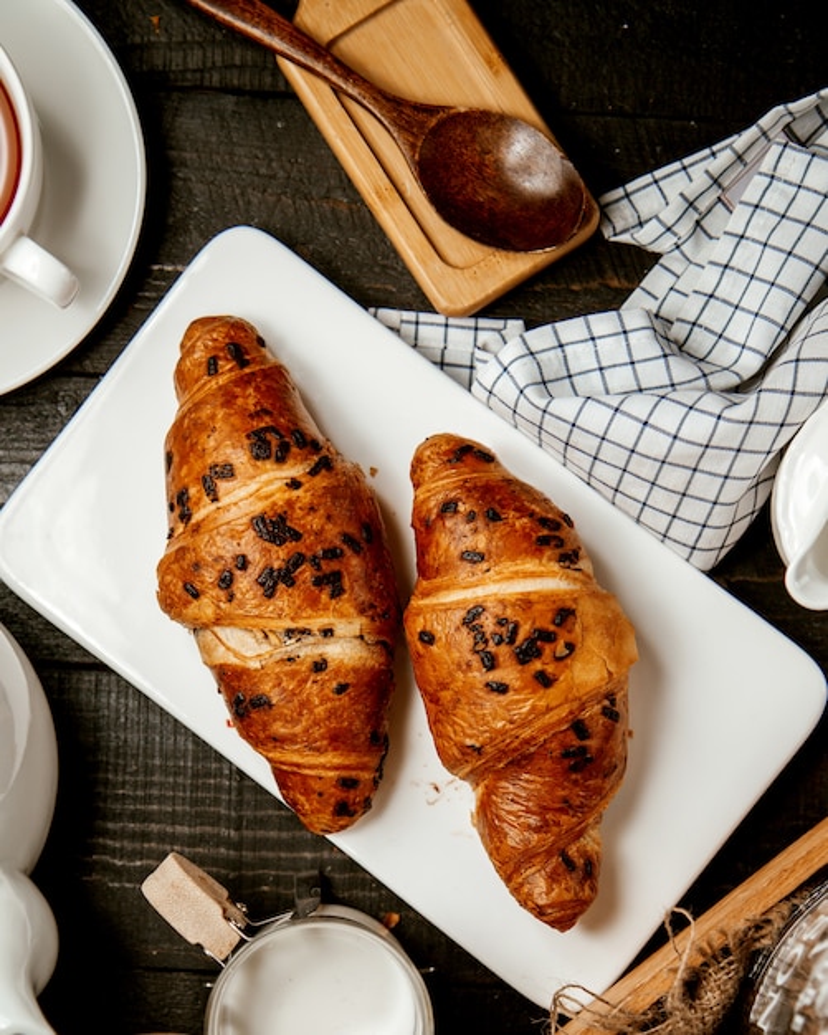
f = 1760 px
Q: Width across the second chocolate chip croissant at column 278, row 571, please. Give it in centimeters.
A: 7.0 centimeters
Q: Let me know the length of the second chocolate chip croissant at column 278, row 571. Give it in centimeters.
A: 16.0 centimeters
